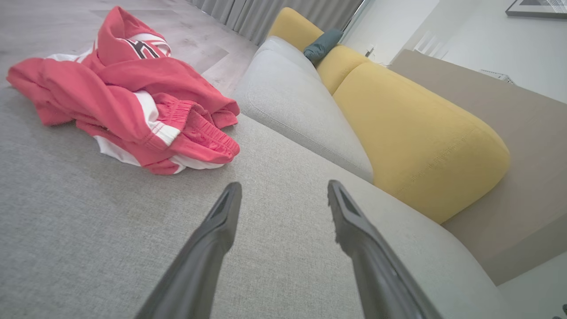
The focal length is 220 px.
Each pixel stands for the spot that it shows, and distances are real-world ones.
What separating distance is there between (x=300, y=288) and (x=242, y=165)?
17.1 centimetres

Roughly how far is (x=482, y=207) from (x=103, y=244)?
1.039m

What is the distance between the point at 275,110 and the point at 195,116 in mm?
426

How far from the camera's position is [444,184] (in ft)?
2.312

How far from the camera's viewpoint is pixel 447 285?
0.375m

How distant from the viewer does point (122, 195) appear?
0.191 metres

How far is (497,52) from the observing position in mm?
1232

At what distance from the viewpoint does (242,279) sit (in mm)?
196

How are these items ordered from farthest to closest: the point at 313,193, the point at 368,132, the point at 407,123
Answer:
the point at 368,132, the point at 407,123, the point at 313,193

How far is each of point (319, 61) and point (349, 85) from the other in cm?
105.0

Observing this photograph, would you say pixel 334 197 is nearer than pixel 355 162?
Yes

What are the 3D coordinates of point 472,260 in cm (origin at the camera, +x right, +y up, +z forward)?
(53.0, -25.5, 58.2)

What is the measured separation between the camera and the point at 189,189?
0.760 ft

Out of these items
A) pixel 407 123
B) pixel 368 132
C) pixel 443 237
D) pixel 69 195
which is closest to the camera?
pixel 69 195

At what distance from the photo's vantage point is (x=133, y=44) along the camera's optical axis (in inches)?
8.99

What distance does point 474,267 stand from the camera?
0.533 m

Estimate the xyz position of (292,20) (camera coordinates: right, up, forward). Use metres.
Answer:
(0.106, 1.709, 2.452)

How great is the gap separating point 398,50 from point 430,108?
4.043 feet

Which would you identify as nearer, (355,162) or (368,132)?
(355,162)

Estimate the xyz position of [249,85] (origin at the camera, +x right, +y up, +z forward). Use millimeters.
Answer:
(-114, 282, 729)

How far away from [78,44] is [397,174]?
148.2 centimetres

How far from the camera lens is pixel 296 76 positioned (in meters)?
1.112

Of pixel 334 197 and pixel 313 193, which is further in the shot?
pixel 313 193
